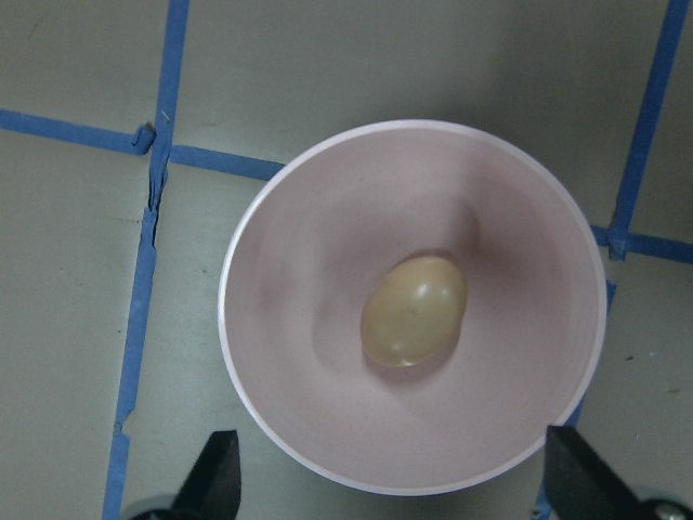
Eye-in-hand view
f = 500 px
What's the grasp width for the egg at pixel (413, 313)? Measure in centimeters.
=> 4.6 cm
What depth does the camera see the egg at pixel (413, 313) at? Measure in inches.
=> 8.7 in
